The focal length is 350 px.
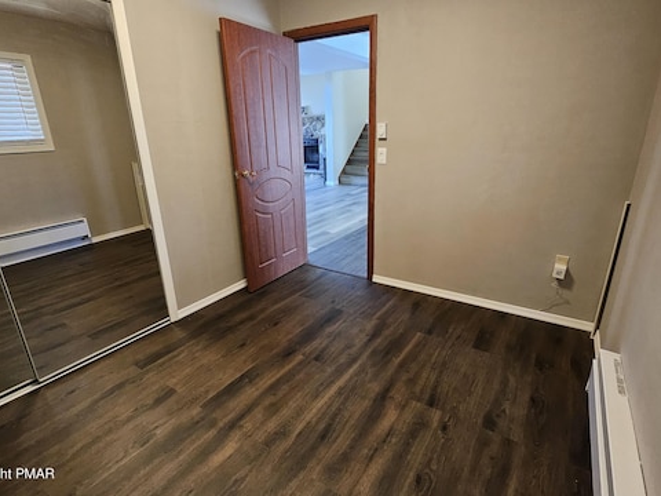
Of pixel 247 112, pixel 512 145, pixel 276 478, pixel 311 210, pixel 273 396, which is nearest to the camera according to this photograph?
pixel 276 478

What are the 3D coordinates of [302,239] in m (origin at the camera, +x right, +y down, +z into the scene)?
(-0.26, -0.09, 3.37)

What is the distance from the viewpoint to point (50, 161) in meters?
2.31

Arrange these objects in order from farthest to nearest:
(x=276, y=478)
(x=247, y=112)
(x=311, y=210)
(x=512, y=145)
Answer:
(x=311, y=210)
(x=247, y=112)
(x=512, y=145)
(x=276, y=478)

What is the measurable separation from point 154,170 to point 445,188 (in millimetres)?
1936

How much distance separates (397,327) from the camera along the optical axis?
92.2 inches

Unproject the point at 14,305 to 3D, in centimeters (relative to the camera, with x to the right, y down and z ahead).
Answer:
(-174, 32, 202)

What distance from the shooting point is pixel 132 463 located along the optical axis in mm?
1453

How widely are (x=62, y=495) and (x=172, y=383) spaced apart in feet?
1.99

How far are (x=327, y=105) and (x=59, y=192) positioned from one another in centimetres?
587

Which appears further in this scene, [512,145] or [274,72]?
[274,72]

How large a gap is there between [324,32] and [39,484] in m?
3.04

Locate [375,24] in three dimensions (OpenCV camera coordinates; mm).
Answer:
(317, -1552, 2406)

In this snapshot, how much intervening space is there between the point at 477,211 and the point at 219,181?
74.1 inches

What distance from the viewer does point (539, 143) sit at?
2073 millimetres

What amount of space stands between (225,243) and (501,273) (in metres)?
2.09

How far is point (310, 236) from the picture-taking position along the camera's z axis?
14.2 ft

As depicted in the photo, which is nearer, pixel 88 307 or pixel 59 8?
pixel 59 8

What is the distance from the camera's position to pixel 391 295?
2.78 m

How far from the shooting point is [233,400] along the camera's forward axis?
177cm

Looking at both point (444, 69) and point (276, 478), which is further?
point (444, 69)

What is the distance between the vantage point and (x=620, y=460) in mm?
1060

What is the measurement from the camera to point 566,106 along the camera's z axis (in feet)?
6.38
